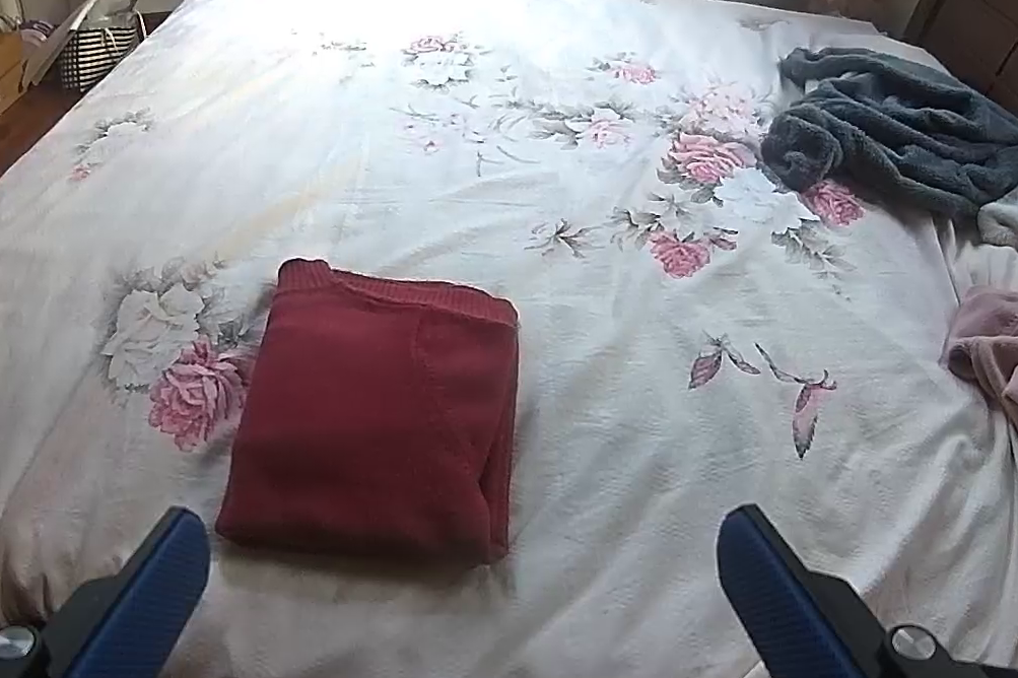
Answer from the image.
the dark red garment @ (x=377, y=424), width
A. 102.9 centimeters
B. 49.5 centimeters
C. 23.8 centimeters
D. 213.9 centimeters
C
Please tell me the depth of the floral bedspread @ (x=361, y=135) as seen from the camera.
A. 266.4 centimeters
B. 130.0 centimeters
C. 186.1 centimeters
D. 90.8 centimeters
D
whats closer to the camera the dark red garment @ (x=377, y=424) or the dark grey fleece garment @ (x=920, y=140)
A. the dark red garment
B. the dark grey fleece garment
A
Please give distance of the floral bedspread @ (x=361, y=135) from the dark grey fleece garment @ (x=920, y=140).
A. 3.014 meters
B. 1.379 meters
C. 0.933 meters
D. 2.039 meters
C
